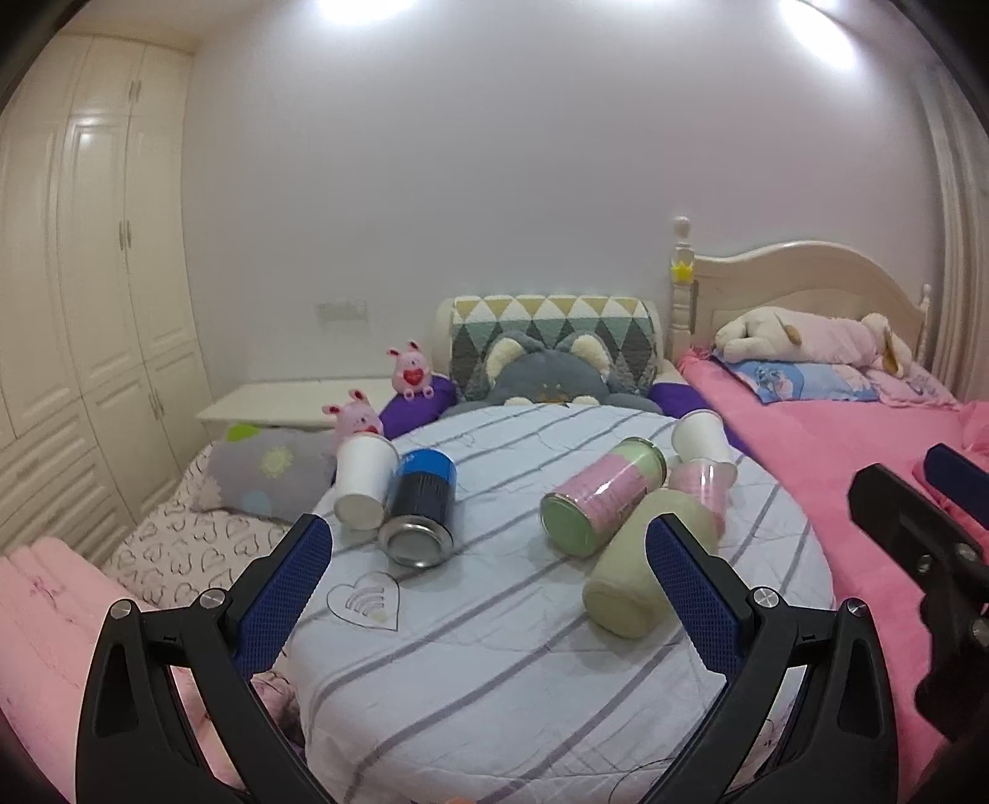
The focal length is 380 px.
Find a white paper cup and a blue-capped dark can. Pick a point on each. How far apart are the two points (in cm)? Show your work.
White paper cup: at (365, 459), depth ~ 37.6 cm
Blue-capped dark can: at (417, 537), depth ~ 29.7 cm
Offset in the image plane ~ 8.6 cm
Depth offset = 37.6 - 29.7 = 7.9 cm
Total distance = sqrt(offset in the image plane**2 + depth offset**2) = sqrt(8.6**2 + 7.9**2) = 11.7 cm
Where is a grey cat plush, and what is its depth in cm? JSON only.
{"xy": [523, 372], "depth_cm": 106.8}
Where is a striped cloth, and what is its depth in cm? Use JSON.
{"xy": [468, 676], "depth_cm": 21.2}
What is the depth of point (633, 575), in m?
0.22
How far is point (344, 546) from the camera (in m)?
0.34
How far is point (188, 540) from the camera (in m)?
0.86
